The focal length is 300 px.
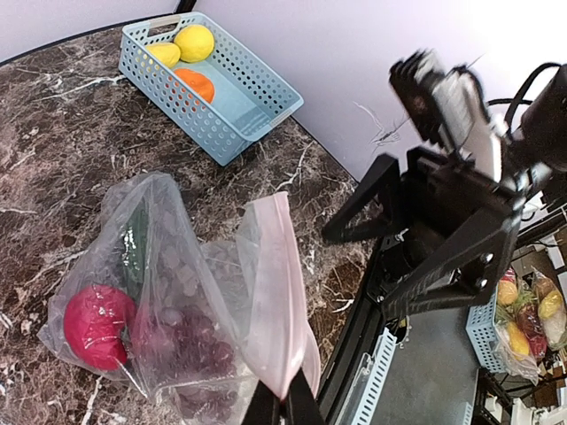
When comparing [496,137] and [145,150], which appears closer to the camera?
[496,137]

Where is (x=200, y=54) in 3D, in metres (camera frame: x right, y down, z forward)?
(-0.143, -0.304, 0.514)

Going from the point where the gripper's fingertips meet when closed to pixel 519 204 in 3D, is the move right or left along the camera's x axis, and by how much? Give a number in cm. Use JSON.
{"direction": "right", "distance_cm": 13.8}

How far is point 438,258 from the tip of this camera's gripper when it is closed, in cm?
10.0

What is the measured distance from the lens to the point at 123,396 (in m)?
0.25

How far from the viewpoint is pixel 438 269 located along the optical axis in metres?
0.14

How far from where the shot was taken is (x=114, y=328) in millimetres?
219

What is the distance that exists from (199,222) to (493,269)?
0.35 meters

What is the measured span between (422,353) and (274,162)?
1.585ft

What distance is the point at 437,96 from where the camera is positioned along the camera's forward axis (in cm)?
12.5

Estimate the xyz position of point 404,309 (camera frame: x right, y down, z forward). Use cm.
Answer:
(7.0, 5.2, 15.0)

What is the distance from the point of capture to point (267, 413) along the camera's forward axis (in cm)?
6.3

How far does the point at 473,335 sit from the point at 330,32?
2.608 ft

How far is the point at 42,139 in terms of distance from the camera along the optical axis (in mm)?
318

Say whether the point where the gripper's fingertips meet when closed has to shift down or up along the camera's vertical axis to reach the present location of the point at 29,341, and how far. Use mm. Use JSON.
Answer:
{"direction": "down", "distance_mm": 77}

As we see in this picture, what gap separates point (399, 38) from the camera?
1.676 feet

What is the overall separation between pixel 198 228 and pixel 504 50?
653mm

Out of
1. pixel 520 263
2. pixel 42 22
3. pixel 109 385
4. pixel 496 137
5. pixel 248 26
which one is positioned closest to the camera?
pixel 496 137

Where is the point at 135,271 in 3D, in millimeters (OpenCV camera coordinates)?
(-138, 57, 275)

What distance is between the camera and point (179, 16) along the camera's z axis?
469 mm

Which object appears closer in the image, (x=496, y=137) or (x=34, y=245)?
(x=496, y=137)

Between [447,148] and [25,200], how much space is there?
42.0 cm

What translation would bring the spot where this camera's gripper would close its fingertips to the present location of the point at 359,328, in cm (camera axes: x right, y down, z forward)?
(13.7, 13.6, 37.9)

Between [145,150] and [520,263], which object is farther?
[520,263]

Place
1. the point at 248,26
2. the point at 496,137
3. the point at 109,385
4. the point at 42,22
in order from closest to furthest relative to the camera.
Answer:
the point at 496,137
the point at 109,385
the point at 42,22
the point at 248,26

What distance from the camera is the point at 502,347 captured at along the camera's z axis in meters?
0.55
